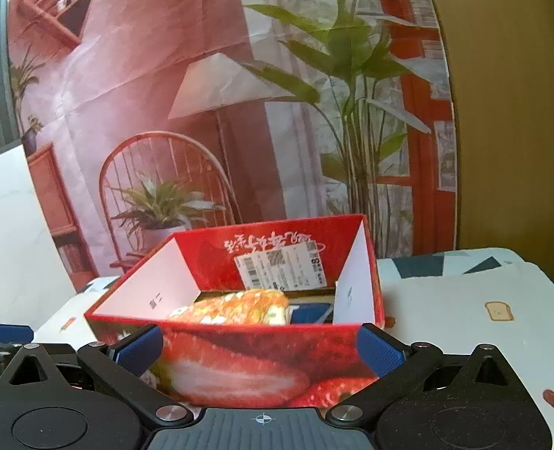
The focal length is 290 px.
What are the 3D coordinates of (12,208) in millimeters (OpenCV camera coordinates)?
(-1049, -103, 847)

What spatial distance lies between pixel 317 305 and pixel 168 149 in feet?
1.632

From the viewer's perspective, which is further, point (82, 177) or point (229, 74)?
point (82, 177)

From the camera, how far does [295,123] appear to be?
592 millimetres

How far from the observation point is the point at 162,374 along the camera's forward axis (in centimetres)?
27.3

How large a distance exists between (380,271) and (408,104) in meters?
0.336

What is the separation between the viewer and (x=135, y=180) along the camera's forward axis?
0.708m

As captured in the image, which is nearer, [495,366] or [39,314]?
[495,366]

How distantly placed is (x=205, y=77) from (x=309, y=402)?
61.6 centimetres

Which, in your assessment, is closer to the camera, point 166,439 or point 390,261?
point 166,439

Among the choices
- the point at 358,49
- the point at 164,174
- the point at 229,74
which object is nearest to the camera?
the point at 358,49

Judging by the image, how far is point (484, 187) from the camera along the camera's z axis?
51.6 centimetres

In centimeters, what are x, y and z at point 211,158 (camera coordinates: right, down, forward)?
(-14.5, -15.2, 65.1)

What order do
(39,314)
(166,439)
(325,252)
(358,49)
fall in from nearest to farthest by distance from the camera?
(166,439), (325,252), (358,49), (39,314)

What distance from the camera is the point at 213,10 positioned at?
514 millimetres

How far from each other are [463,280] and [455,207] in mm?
222

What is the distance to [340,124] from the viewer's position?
573 millimetres

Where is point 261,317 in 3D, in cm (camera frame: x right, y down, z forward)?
(-1.5, 9.4, 29.5)

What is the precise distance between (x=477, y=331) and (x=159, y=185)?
71.6 cm

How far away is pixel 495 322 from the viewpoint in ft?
1.010

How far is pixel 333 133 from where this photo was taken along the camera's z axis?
58.4cm

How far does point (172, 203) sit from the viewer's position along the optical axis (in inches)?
28.05

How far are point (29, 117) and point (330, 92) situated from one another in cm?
92.4
